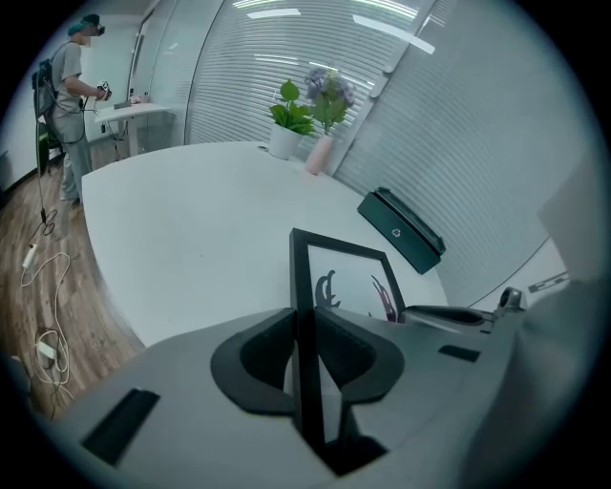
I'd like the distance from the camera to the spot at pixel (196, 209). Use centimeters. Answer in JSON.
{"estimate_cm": 15.4}
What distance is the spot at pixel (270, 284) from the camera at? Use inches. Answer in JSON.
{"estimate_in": 5.3}
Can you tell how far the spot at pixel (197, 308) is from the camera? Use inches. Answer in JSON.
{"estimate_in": 3.6}
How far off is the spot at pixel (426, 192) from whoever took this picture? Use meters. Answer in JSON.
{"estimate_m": 0.418}
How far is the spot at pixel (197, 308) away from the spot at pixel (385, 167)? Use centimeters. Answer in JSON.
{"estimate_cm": 60.4}
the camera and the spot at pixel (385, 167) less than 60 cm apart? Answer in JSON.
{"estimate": true}
